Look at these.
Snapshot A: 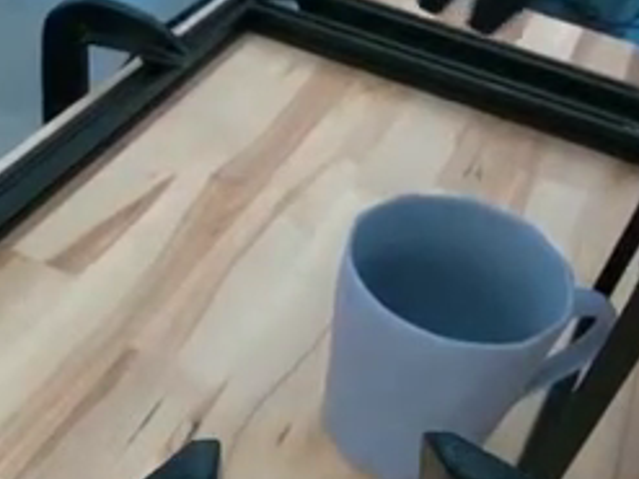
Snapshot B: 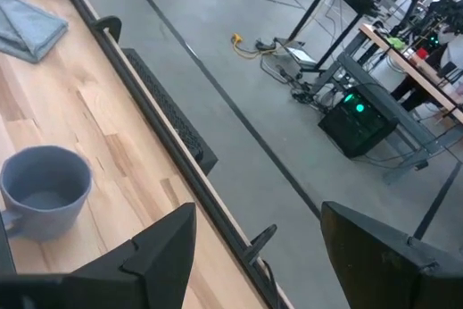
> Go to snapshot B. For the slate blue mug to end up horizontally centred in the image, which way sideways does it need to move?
right
